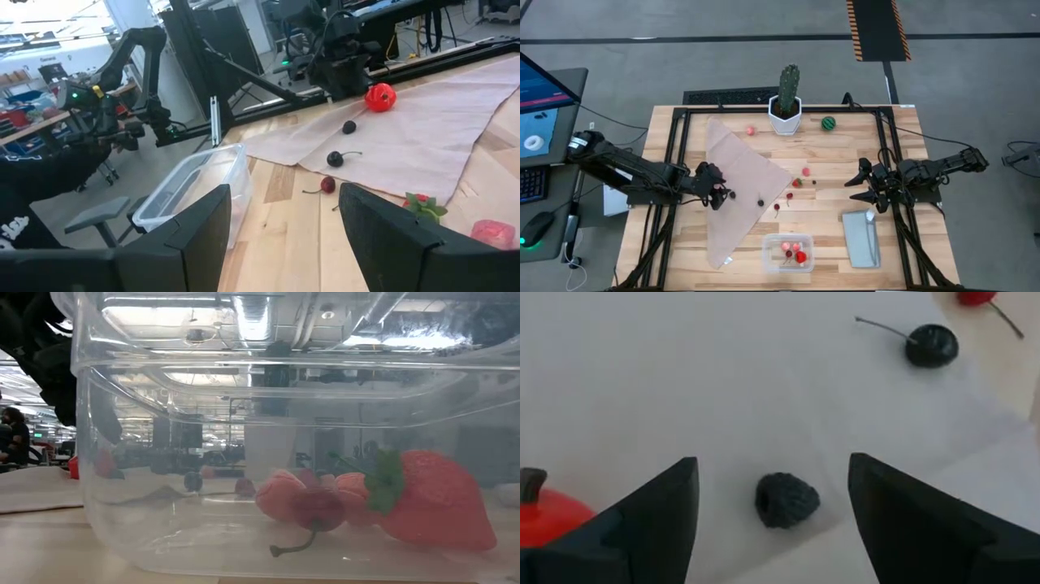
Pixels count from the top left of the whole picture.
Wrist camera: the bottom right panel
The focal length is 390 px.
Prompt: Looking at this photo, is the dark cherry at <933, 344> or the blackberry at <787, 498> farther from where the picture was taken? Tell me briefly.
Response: Looks like the dark cherry.

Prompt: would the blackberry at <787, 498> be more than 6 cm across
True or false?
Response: false

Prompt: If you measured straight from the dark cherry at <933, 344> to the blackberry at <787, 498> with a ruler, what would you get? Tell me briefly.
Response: Looks like 11.5 cm.

